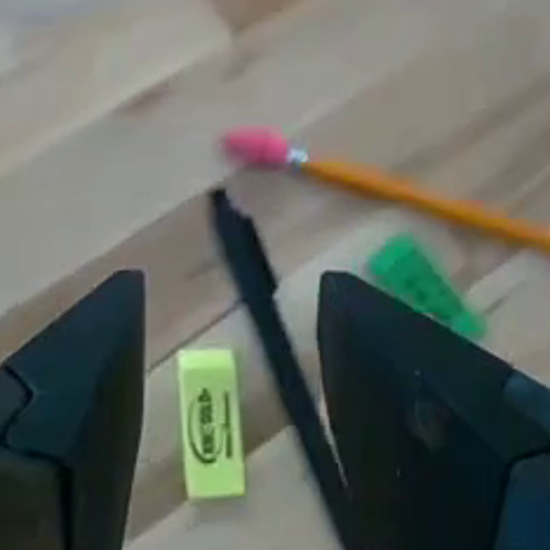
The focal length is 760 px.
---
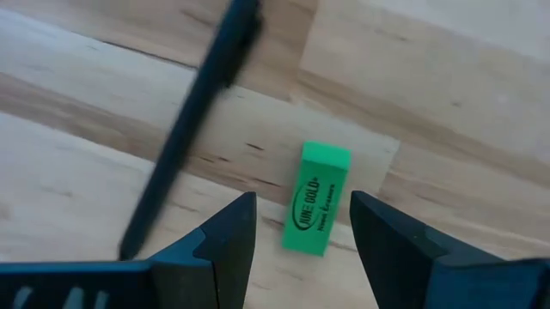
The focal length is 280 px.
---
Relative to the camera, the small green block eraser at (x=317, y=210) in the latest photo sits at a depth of 12 cm.
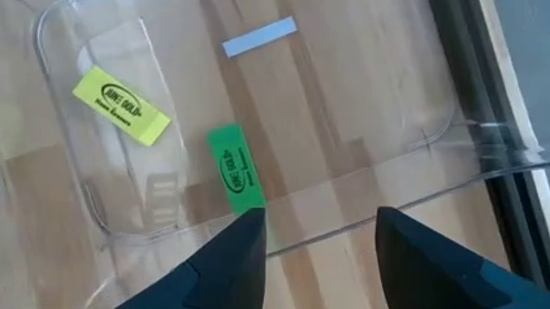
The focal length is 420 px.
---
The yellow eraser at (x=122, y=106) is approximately 2 cm in width.
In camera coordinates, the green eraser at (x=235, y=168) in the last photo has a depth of 24 cm.
